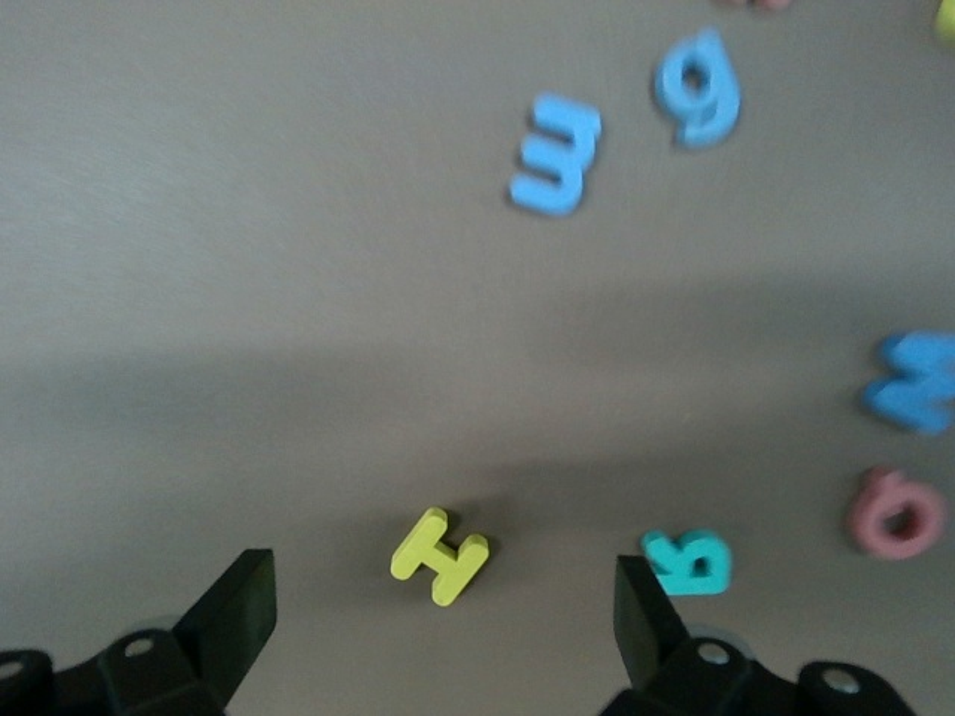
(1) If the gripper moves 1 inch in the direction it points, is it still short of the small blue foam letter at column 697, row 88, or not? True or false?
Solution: true
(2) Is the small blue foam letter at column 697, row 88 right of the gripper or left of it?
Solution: right
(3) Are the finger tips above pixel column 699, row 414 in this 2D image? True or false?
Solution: false
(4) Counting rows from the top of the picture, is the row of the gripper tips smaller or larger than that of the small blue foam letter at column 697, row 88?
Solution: larger
